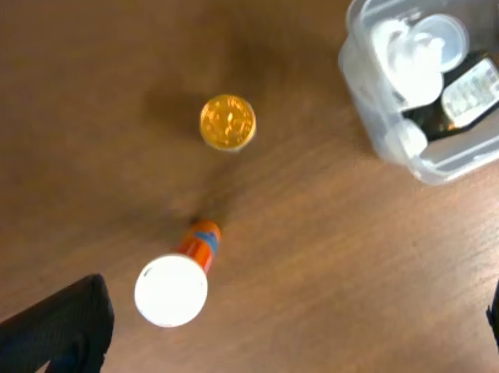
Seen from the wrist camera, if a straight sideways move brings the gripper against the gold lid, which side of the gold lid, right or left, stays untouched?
Left
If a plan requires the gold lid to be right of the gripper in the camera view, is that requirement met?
No
